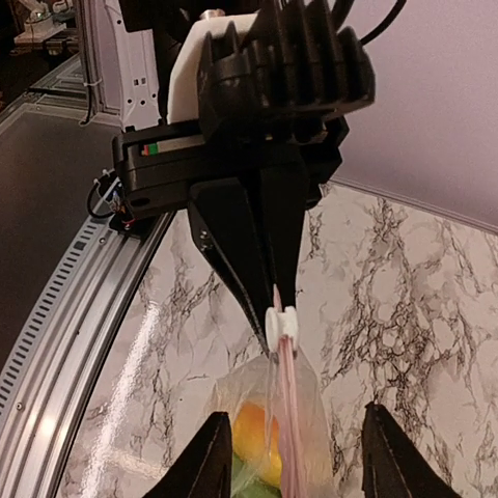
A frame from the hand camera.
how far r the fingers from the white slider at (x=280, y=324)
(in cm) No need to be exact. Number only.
5
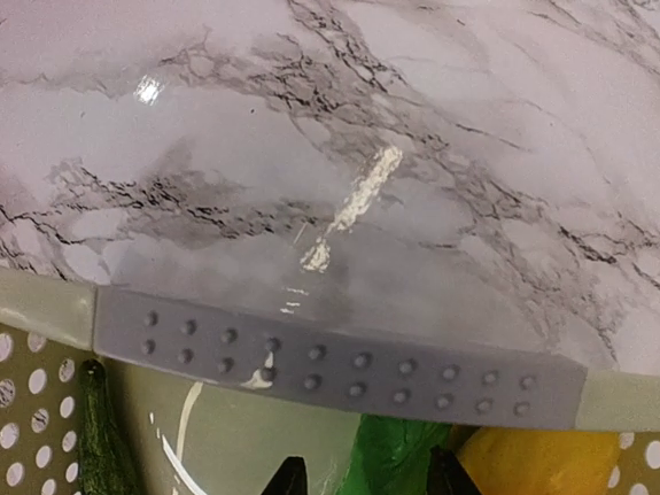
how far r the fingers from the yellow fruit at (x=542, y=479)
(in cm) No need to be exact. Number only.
5
